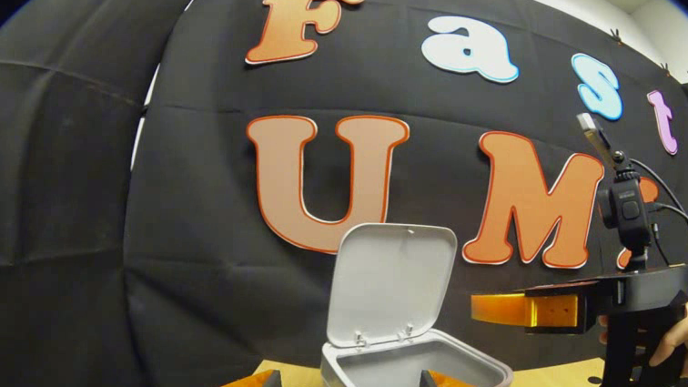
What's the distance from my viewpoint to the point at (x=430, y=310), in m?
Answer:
about 0.45 m
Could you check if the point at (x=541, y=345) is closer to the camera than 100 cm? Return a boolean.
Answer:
true
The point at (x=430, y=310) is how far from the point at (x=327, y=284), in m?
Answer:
about 0.28 m
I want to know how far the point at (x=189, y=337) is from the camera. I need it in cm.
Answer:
about 62 cm
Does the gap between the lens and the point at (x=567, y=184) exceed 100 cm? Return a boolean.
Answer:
false
